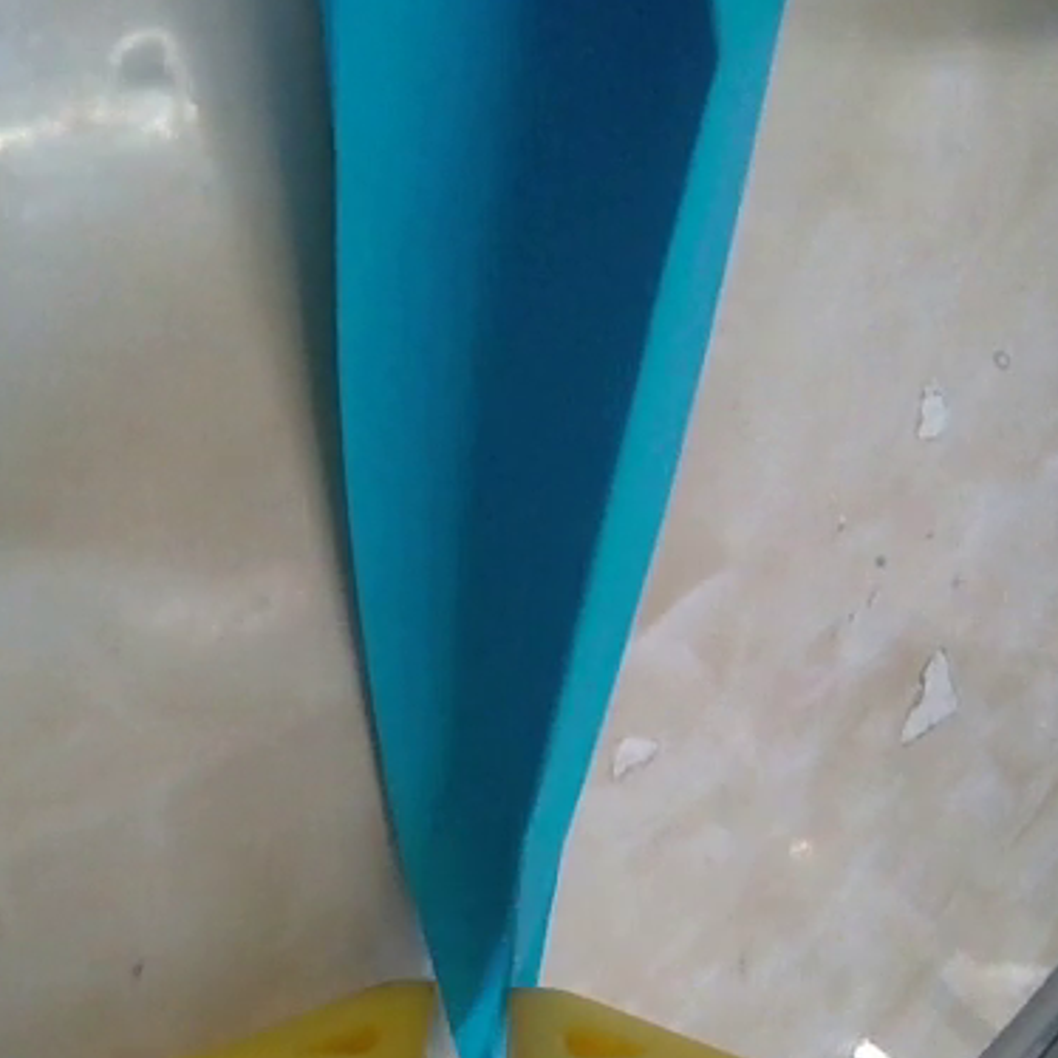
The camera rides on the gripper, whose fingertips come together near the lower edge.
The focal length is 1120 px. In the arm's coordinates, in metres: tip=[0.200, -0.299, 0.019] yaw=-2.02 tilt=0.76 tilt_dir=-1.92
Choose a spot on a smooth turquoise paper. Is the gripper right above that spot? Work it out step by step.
Smooth turquoise paper: at (544, 103)
Going straight down, the gripper lands at: (474, 1040)
Gap right in the image ≈ 0.002 m
Gap up in the image ≈ 0.072 m
Image right, in the arm's axes = (cos(yaw), sin(yaw)) = (cos(-2.02), sin(-2.02)) = (-0.434, -0.901)
Image up, in the arm's axes = (-sin(yaw), cos(yaw)) = (0.901, -0.434)
Move = gap right × image right + gap up × image up = 0.002 × (-0.434, -0.901) + 0.072 × (0.901, -0.434) = (0.064, -0.033) m
Goal = tip + move = (0.200, -0.299) + (0.064, -0.033) = (0.264, -0.332) m
Distance to move = √(0.064² + (-0.033)²) = 0.072 m
Lined up (within 0.02 m)? 0.072 ≥ 0.02, so no
